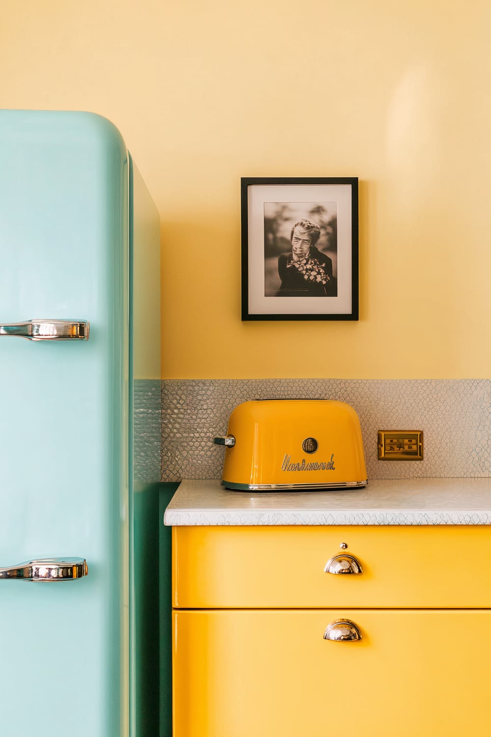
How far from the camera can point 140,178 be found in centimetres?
127

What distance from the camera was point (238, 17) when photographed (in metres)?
1.68

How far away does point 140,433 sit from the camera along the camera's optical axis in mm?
1253

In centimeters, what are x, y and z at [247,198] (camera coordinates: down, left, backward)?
(-50, -1, -166)

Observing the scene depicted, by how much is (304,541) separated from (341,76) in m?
1.34

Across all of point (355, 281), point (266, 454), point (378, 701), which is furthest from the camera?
point (355, 281)

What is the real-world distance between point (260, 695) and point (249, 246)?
3.79ft

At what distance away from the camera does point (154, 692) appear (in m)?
1.54

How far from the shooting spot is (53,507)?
99cm

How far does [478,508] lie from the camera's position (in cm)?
122

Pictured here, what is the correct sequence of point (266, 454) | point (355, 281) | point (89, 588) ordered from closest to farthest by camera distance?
point (89, 588), point (266, 454), point (355, 281)

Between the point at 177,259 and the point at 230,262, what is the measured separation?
0.16 meters

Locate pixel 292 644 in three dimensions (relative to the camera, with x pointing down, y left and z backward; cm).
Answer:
(59, -10, -119)

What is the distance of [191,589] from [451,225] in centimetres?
126

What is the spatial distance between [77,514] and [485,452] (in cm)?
122

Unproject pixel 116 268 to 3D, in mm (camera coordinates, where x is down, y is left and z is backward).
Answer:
(-182, 236, -1022)

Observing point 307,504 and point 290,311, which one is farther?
point 290,311

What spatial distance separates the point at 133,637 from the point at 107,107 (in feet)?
4.72

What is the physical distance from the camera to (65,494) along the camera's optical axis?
99 centimetres

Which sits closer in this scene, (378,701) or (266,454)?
(378,701)

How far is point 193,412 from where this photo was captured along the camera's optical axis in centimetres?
165

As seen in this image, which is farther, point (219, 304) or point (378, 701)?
point (219, 304)

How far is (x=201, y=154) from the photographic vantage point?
1.67 metres
